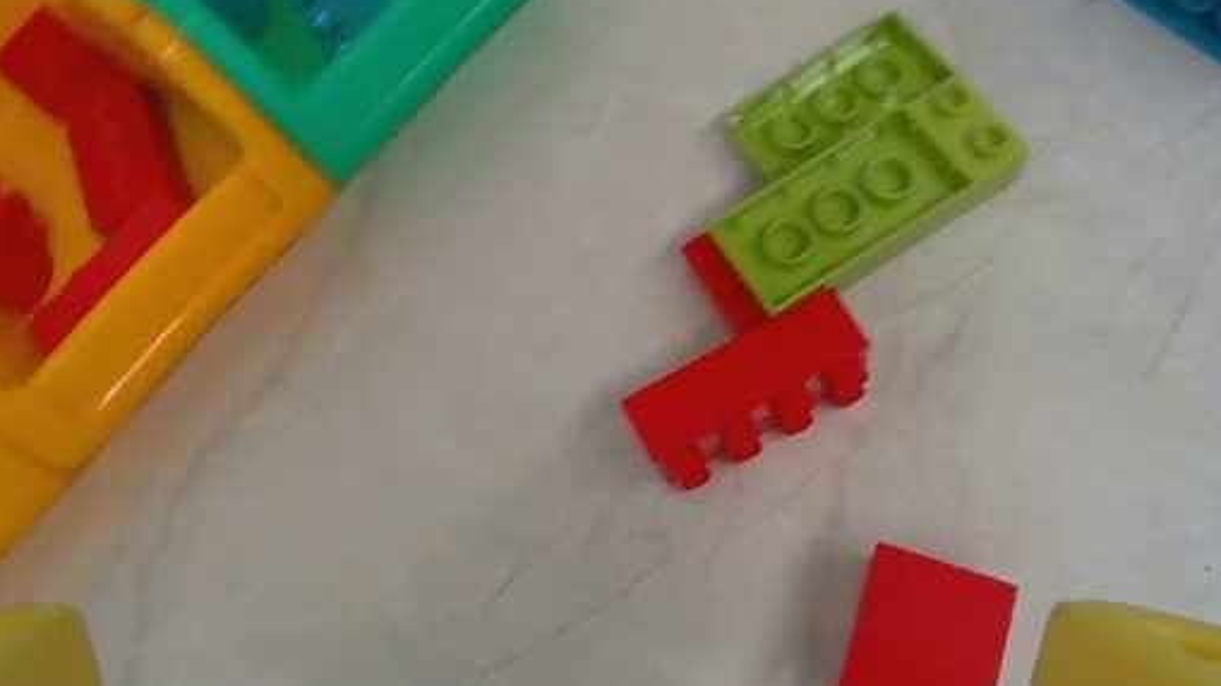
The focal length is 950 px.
Query: If you kept only the pixel columns with index above width / 2, would the small red brick at (927, 651) still be visible? Format: JSON
Result: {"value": "yes"}
Query: Reading the picture as a north-up map, is the small red brick at (927, 651) further south than the longer red brick at (752, 396)? Format: JSON
Result: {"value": "yes"}
Query: Picture a shutter sliding down over the image from the top. Which gets covered first: the small red brick at (927, 651) or the longer red brick at (752, 396)? Format: JSON
Result: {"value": "the longer red brick"}
